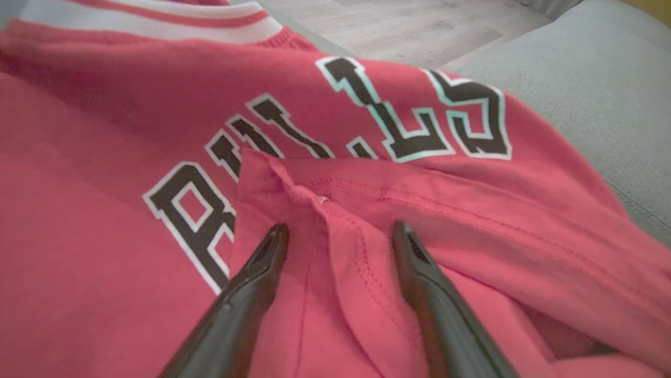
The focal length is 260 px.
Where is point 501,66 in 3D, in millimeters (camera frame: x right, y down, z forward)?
(236, -204, 360)

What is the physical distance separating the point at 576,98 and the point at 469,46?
4.388ft

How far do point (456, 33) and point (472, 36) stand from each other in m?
0.106

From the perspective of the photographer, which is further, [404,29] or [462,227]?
[404,29]

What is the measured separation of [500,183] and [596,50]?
0.645 m

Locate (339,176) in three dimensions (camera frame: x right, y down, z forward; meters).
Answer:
(0.002, -0.015, 0.112)

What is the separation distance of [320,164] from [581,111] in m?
0.387

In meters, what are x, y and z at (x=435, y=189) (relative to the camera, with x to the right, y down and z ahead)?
(0.041, -0.008, 0.106)

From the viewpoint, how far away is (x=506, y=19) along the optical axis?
73.55 inches

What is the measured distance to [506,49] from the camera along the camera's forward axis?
404 mm

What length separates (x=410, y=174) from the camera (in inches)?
4.32

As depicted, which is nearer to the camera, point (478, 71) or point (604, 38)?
point (478, 71)

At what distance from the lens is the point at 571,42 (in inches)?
18.57

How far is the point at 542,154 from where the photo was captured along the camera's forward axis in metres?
0.114

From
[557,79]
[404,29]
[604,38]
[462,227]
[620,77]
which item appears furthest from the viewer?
[404,29]

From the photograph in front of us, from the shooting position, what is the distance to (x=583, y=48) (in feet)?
1.517

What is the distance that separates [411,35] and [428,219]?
5.046 feet

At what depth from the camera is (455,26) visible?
4.994 feet

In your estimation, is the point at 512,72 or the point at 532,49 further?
the point at 532,49

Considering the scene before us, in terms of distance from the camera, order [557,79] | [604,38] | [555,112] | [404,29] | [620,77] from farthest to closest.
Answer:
[404,29] > [604,38] > [620,77] > [557,79] > [555,112]

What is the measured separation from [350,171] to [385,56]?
1.185 m

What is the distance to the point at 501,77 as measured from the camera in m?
0.343

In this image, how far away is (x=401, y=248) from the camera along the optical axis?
0.090 meters
